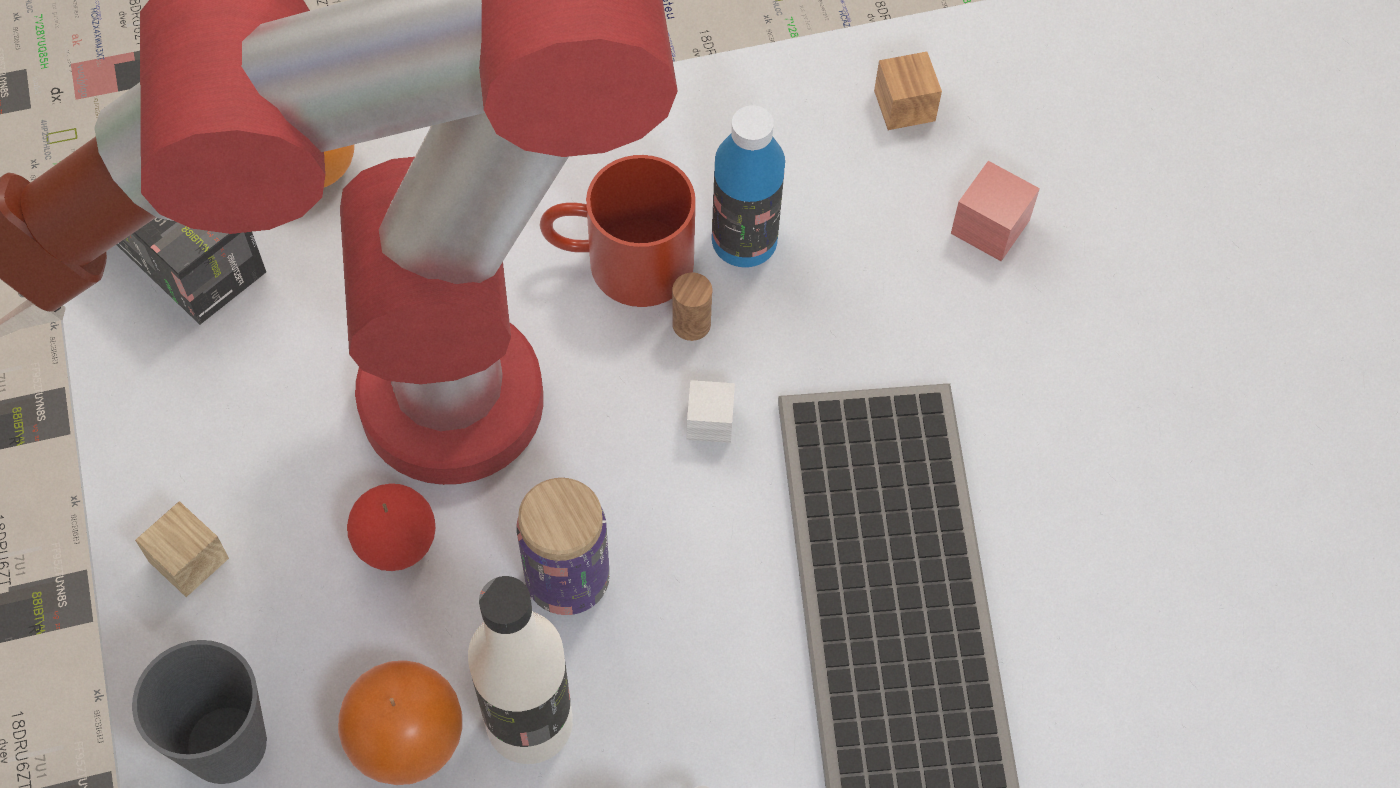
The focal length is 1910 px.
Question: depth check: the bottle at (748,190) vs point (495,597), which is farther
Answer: the bottle at (748,190)

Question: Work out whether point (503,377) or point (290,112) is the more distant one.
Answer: point (503,377)

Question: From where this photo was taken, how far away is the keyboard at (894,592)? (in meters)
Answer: 1.35 metres

